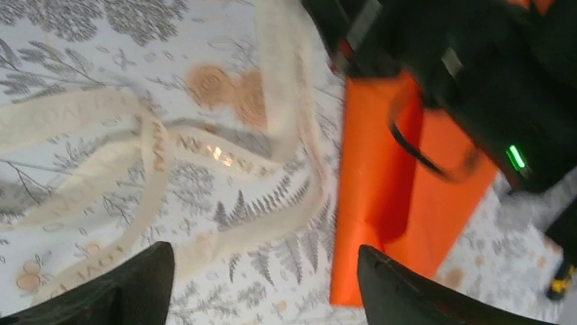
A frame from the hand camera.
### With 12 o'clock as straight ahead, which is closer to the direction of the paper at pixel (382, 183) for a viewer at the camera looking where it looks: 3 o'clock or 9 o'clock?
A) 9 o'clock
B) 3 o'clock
B)

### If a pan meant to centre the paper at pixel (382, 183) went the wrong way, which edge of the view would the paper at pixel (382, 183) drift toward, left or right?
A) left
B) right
B)

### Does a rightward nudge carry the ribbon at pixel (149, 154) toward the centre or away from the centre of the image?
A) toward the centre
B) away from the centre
A)

